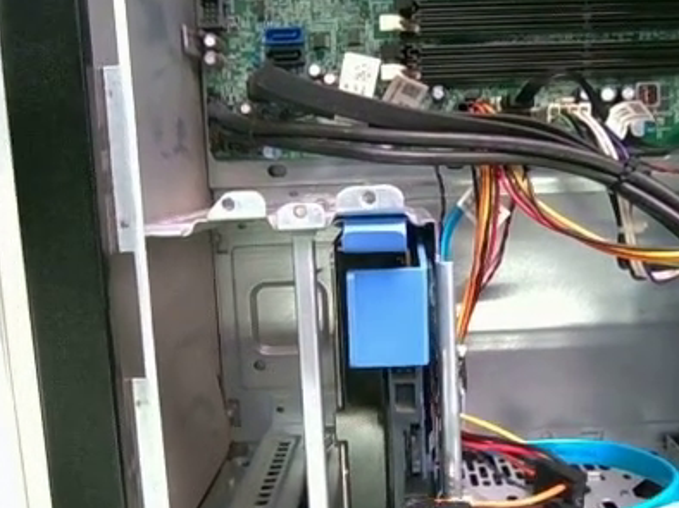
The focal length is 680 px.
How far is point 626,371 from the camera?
333 millimetres

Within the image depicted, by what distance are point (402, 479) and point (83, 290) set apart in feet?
0.317

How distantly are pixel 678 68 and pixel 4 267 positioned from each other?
335mm

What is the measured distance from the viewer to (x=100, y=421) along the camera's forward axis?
0.558 feet

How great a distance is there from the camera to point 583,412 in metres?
0.337

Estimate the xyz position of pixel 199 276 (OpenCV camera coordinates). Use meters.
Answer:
(-0.062, 0.010, 0.312)

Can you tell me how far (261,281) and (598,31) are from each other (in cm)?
19.6

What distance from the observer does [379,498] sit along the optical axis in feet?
0.620

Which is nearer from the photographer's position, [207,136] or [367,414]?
[367,414]

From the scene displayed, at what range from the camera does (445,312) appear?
0.616 feet

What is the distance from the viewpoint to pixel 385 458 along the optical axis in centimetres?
18.9

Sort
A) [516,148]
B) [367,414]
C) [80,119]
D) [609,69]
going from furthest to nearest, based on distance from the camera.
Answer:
1. [609,69]
2. [516,148]
3. [367,414]
4. [80,119]

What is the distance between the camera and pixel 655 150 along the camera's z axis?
301 millimetres

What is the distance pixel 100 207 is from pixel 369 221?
2.56 inches

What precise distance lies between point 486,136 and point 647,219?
75mm

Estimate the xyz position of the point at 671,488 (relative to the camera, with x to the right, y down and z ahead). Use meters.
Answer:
(0.084, 0.060, 0.165)

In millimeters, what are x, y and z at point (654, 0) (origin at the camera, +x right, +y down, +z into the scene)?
(140, -114, 293)

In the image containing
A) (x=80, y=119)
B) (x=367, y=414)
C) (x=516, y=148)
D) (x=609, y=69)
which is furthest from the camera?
(x=609, y=69)

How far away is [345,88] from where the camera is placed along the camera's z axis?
0.243 metres

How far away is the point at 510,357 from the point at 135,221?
222 mm

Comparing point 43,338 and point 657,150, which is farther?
point 657,150

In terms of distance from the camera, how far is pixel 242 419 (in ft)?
1.137

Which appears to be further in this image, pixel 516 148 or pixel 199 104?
pixel 199 104
